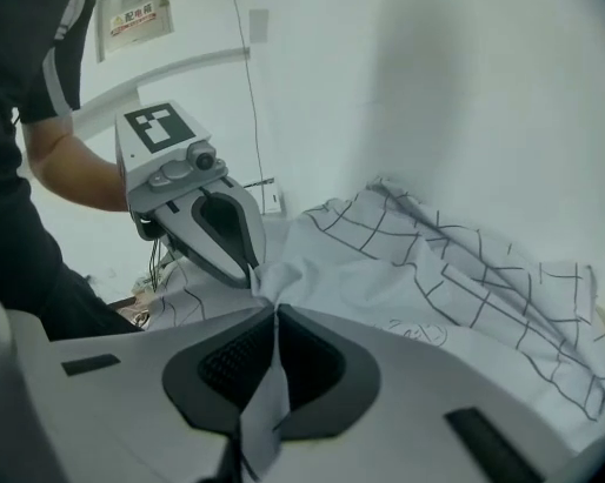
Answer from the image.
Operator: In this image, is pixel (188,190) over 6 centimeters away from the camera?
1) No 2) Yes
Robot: 2
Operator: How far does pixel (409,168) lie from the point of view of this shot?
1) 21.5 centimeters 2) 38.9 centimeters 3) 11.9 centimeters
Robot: 2
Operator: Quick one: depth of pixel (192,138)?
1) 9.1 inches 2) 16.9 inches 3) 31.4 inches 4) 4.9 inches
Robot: 4
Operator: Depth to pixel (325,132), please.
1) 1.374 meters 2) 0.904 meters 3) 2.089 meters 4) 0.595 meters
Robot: 4
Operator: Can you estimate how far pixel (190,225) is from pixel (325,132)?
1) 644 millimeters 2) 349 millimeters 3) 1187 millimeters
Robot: 1
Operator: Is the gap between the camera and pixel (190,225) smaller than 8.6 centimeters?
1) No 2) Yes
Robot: 1
